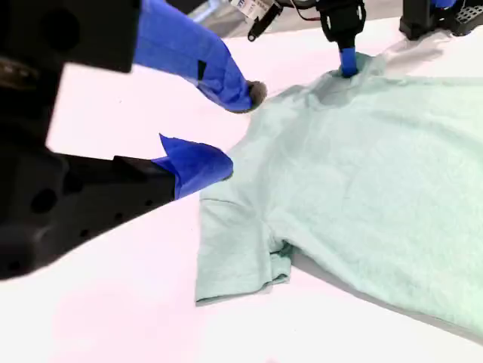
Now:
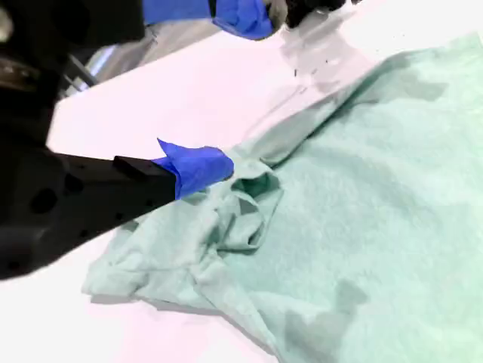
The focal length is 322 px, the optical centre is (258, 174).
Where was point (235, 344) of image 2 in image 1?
[295, 273]
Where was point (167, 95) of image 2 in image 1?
[272, 56]
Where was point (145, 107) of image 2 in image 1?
[247, 61]
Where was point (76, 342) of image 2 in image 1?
[143, 235]
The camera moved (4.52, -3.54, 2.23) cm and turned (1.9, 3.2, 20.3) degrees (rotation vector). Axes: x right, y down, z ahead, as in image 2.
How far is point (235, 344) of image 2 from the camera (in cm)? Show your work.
Same point in image 1: (295, 273)
Lens distortion: too large to triangulate
Estimated depth ≈ 17.0 cm
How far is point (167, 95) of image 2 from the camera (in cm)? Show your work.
Same point in image 1: (272, 56)
Lens distortion: too large to triangulate
Estimated depth ≈ 36.5 cm
